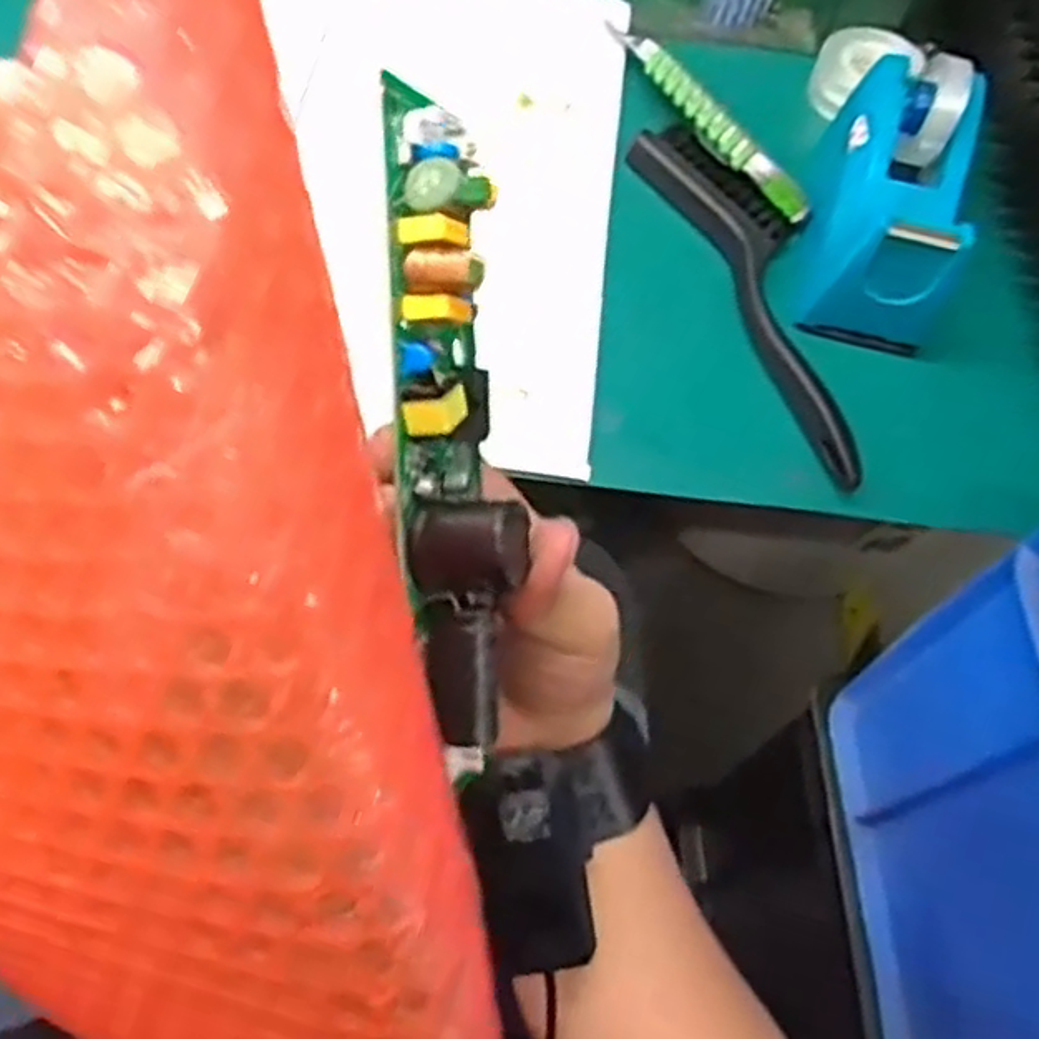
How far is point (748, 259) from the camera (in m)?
0.48
